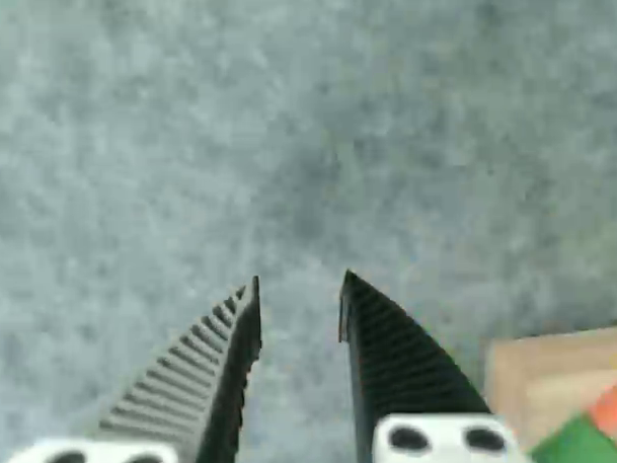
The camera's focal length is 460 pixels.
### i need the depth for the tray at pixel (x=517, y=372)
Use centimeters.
15.7 centimeters.

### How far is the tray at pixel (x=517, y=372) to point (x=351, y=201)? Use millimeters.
83 millimeters.

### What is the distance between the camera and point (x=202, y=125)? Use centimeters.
13.6 centimeters.

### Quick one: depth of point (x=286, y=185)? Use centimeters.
14.2 centimeters.

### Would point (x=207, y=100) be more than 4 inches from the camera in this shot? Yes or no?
Yes.

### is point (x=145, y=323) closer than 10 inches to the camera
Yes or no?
Yes.

